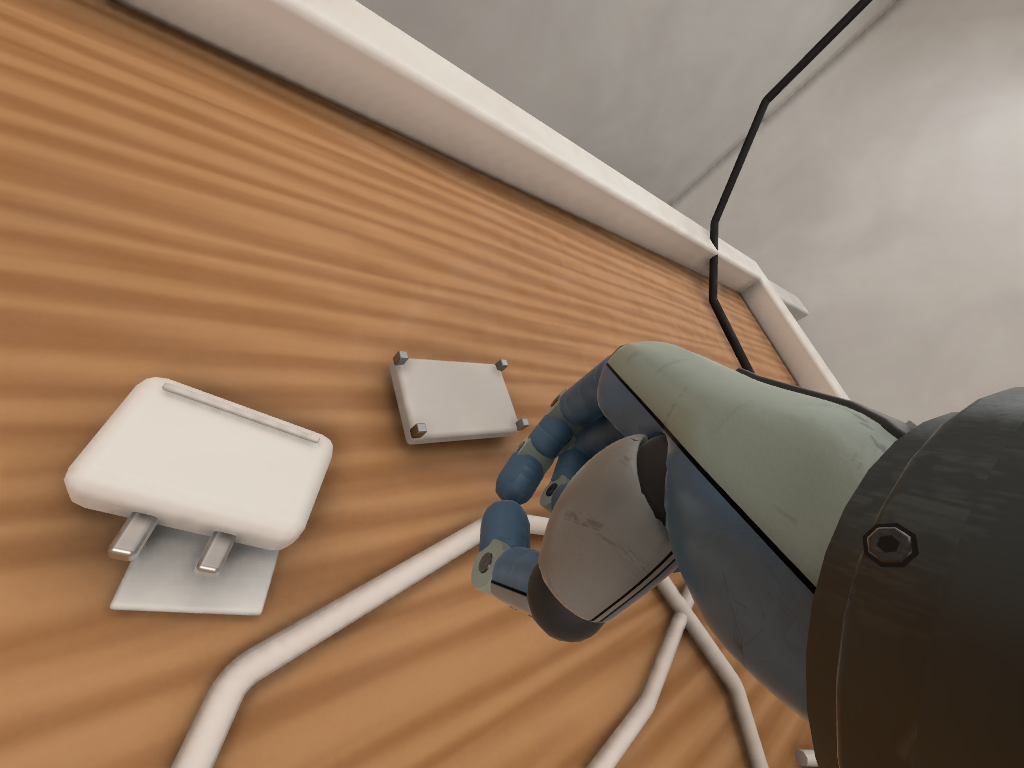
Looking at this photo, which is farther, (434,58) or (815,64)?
(815,64)

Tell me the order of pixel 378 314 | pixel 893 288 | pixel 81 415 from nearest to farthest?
1. pixel 81 415
2. pixel 378 314
3. pixel 893 288

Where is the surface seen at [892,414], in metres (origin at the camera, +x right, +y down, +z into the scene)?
(1.557, 0.125, 1.686)

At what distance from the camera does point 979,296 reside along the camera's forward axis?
151.9 cm

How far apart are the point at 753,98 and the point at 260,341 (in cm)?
248.2

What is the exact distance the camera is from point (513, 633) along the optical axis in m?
0.231

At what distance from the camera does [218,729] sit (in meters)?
0.140

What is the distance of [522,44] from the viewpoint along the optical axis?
1.407 m

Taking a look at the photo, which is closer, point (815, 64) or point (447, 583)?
point (447, 583)

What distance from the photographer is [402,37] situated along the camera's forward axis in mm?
389

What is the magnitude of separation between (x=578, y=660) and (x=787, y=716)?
238mm

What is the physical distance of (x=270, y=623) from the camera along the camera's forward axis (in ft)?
0.554

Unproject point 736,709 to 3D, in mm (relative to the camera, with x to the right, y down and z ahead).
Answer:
(164, 238, 302)

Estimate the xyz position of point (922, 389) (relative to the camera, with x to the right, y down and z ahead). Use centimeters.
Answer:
(161.7, 2.2, 162.4)

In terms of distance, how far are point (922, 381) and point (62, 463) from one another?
2314 mm

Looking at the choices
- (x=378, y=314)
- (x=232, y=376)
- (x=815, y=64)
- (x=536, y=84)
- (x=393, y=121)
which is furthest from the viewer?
(x=815, y=64)

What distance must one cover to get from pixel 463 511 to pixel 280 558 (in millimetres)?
99

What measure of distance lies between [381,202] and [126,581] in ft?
0.984

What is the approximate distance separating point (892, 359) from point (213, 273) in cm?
226.2

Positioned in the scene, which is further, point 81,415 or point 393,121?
point 393,121

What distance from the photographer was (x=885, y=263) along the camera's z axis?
5.619 feet

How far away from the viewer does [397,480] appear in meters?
0.233

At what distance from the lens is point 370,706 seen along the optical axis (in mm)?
176
